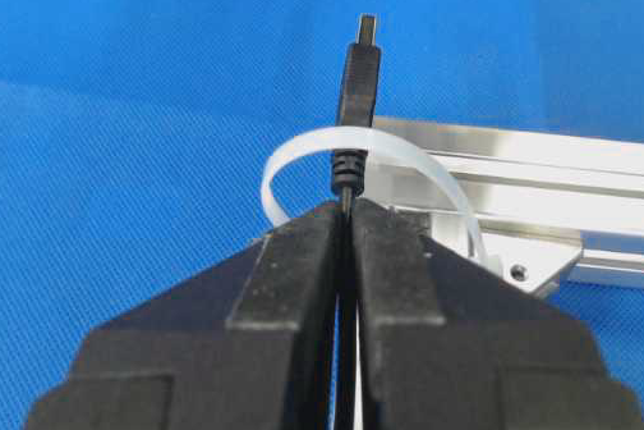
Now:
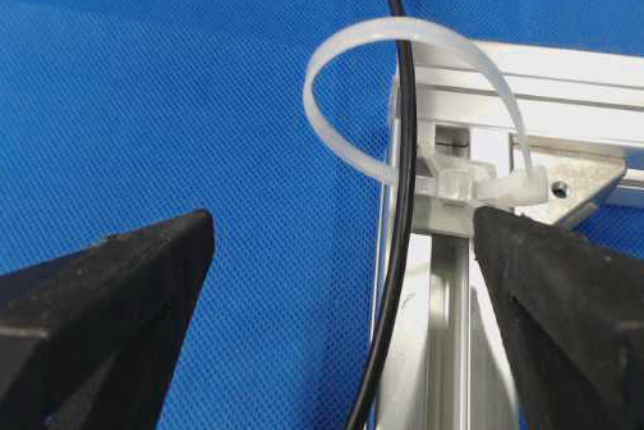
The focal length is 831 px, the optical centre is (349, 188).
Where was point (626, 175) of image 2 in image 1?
[585, 255]
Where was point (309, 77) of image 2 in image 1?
[267, 176]
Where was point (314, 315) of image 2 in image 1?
hidden
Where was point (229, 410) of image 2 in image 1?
out of view
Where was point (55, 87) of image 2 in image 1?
[29, 166]
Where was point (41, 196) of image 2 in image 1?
[12, 277]
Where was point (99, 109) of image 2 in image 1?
[71, 188]
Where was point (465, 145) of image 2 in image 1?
[426, 228]
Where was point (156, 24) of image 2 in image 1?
[130, 103]
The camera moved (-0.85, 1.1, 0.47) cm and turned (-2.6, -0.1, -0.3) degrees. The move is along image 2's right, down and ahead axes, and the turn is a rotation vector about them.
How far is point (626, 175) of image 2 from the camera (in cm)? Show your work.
In image 1: (585, 255)
Lens distortion: small
Corrected for the turn = (585, 255) rotated by (2.6, 0.1, 0.3) degrees = (586, 218)
Disparity in y = 218 - 175 = 43 px
Pixels from centre = 218 - 188 = 30 px
Depth = (focal length * move down - pixels from centre * move ahead) / disparity = (831 * 1.1 - 30 * 0.47) / 43 = (914.1 - 14.1) / 43 = 900 / 43 = 20.9 cm
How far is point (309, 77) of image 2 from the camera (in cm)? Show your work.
In image 1: (267, 176)
Lens distortion: small
Corrected for the turn = (267, 176) rotated by (2.6, 0.1, 0.3) degrees = (268, 138)
Disparity in y = 138 - 77 = 61 px
Pixels from centre = 138 - 188 = -50 px
Depth = (focal length * move down - pixels from centre * move ahead) / disparity = (831 * 1.1 - (-50) * 0.47) / 61 = (914.1 - (-23.5)) / 61 = 937.6 / 61 = 15.4 cm
